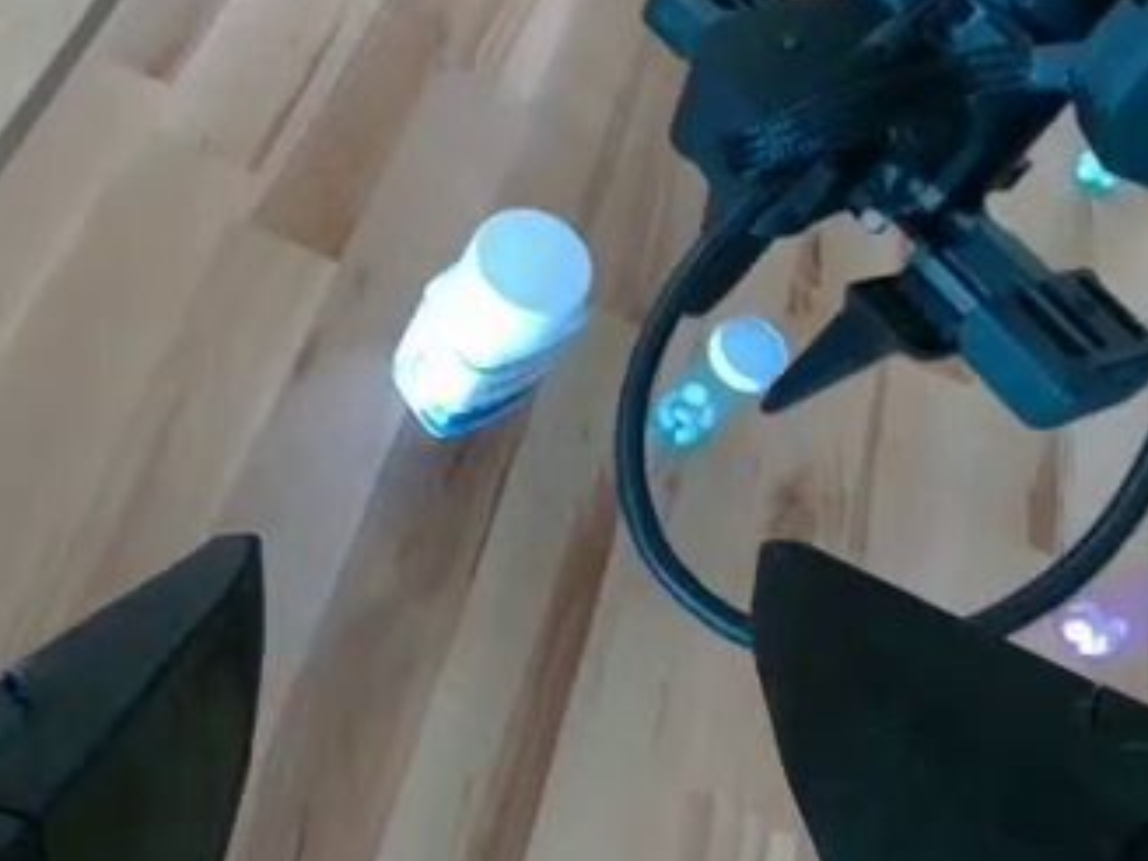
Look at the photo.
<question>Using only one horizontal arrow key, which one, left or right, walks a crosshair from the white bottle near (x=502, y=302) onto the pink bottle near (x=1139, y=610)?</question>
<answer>Right</answer>
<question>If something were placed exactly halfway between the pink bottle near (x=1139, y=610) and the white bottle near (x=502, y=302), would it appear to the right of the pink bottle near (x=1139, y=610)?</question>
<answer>No</answer>
